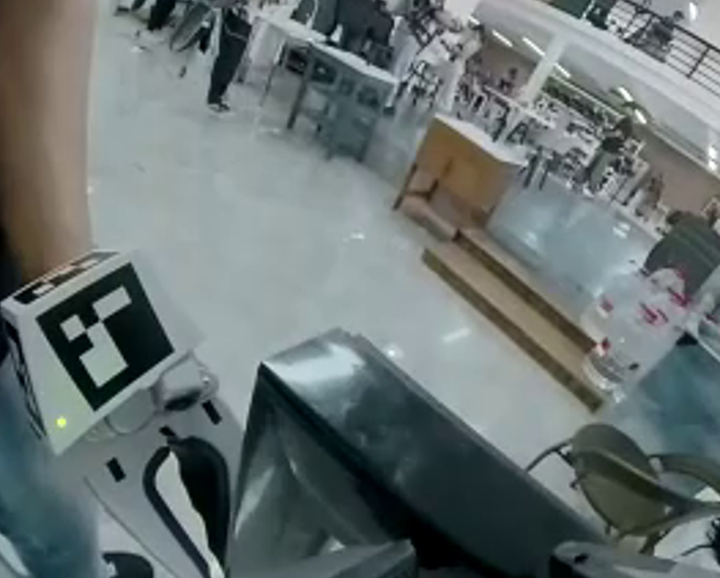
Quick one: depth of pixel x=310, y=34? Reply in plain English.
The estimated depth of pixel x=310, y=34 from the camera is 384.2 cm.
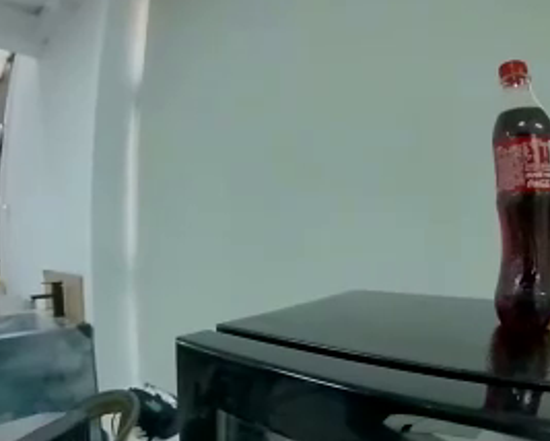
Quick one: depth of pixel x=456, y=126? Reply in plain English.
The estimated depth of pixel x=456, y=126 from the camera is 64.0 cm.
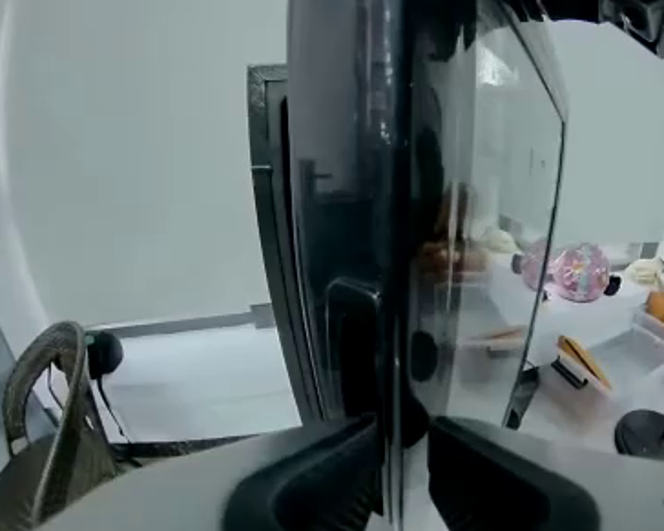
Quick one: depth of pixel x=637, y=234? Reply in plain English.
The estimated depth of pixel x=637, y=234 from the camera is 100.3 cm.
